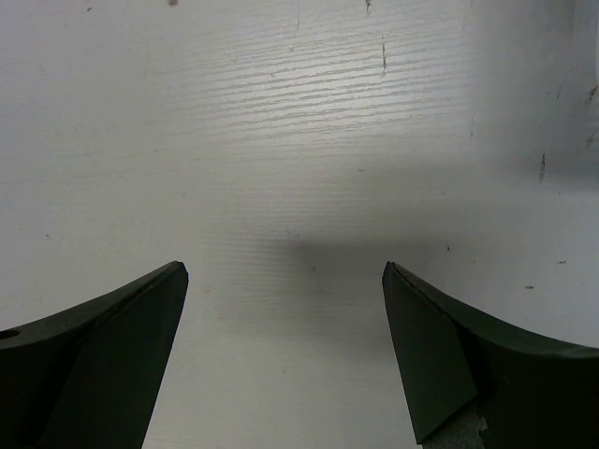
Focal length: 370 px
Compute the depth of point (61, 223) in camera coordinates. Depth: 0.261 meters.
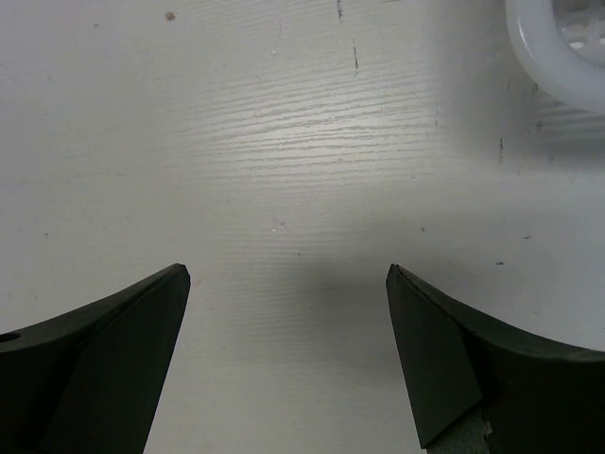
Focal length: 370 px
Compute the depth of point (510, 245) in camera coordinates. Depth: 0.226 meters.
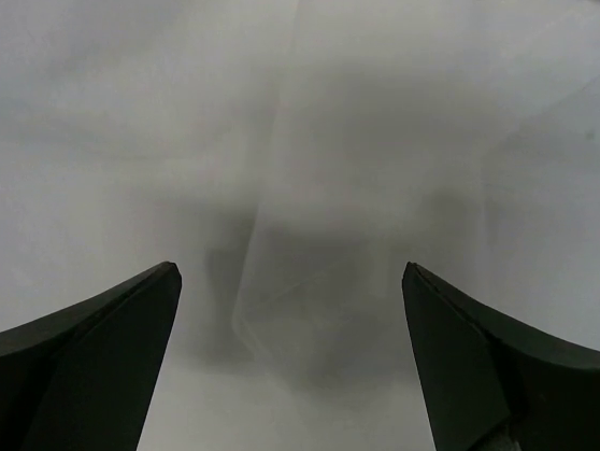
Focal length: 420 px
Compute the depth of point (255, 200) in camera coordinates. Depth: 0.173 meters.
